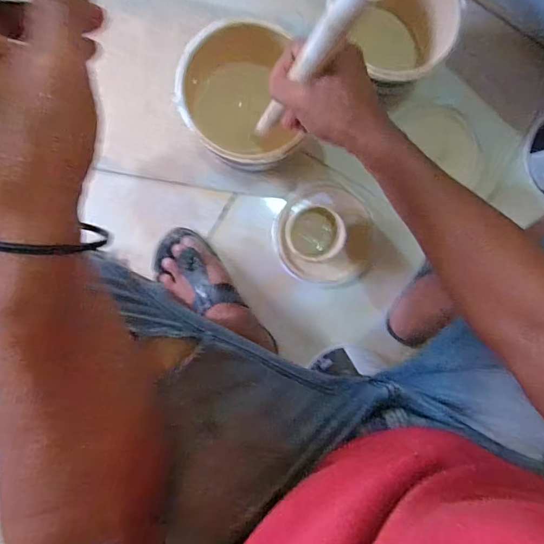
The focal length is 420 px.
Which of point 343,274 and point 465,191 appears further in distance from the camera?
point 343,274

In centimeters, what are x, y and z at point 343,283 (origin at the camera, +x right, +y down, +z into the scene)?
(12.7, 2.0, 74.8)

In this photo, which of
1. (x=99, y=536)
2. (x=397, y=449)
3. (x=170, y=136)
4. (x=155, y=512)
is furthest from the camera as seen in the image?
(x=170, y=136)

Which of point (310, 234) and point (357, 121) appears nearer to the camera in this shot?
point (357, 121)

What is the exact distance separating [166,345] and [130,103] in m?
0.49

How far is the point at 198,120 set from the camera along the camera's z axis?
25.52 inches

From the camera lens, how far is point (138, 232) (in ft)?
2.40

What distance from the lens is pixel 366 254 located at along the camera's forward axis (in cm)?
72.9

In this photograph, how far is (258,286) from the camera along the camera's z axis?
0.74 meters

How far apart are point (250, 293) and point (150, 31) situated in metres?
0.47

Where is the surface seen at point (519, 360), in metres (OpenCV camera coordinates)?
(0.200, 0.071, 0.331)

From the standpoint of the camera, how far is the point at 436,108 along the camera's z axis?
2.227 feet

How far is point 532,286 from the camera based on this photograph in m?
0.33

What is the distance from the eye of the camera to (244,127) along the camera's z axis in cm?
65.4

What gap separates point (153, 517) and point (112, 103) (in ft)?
1.95

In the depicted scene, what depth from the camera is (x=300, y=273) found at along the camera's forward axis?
0.74 m

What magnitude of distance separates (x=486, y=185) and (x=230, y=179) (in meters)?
0.47

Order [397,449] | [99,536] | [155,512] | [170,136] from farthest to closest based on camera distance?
[170,136] > [397,449] > [155,512] > [99,536]

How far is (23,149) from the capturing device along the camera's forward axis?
0.19 m

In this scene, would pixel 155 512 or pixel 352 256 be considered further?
pixel 352 256

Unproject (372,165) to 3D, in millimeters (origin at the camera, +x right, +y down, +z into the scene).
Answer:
(94, -99, 381)

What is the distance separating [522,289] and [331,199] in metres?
0.43

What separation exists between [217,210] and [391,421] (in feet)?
1.48
